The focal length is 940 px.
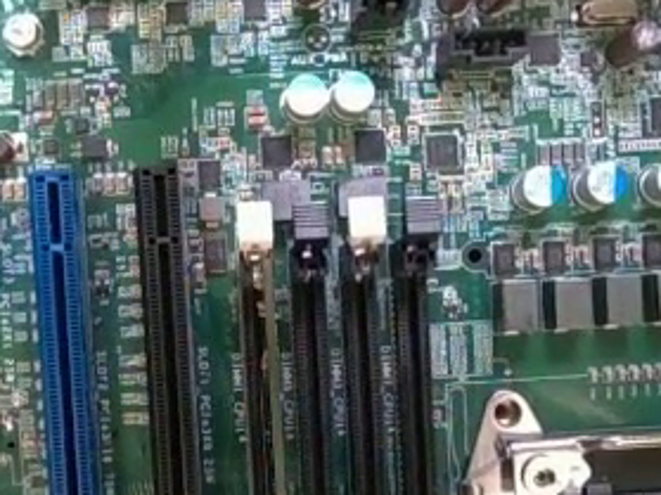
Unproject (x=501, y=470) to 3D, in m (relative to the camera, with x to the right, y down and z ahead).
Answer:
(0.034, 0.045, 0.191)

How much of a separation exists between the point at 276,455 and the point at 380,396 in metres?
0.025

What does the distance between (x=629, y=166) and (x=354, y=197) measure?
0.057 metres

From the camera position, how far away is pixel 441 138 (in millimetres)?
197

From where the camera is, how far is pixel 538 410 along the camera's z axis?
0.641 feet

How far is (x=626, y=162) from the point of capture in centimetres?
20.2

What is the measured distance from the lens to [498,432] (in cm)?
19.3

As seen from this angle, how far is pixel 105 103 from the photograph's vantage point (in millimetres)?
190

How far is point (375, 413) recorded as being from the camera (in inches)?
7.42

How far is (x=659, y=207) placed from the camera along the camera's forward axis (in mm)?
202

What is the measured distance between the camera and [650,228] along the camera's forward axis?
201 millimetres

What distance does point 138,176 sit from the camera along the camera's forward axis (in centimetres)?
18.3

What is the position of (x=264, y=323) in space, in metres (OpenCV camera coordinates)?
(-0.013, 0.015, 0.187)

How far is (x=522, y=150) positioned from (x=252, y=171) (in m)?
0.055

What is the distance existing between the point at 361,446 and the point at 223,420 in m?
0.028

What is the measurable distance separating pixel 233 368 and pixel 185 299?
18 mm

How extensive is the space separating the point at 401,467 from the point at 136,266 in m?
0.068

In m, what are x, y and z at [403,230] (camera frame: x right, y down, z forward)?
(0.013, -0.003, 0.181)
